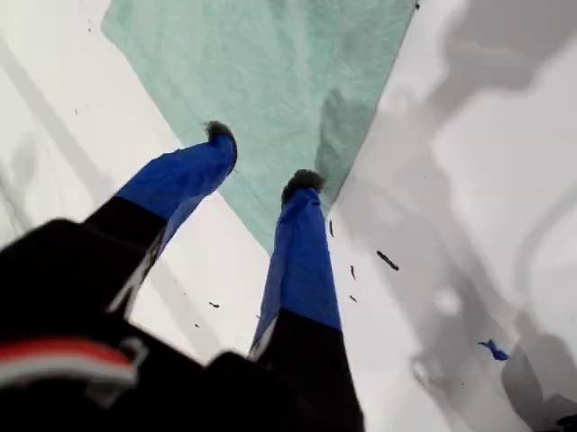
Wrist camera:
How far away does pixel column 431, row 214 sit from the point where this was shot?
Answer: Roughly 0.251 metres from the viewpoint.
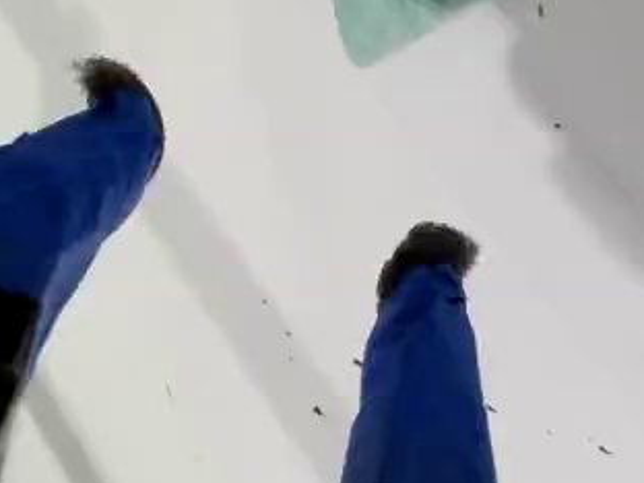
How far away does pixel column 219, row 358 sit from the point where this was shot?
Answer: Roughly 0.366 metres from the viewpoint.
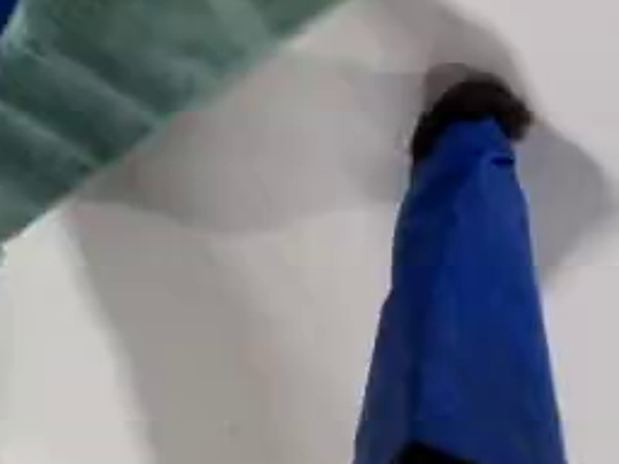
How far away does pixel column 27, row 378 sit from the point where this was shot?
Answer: Roughly 0.250 metres from the viewpoint.
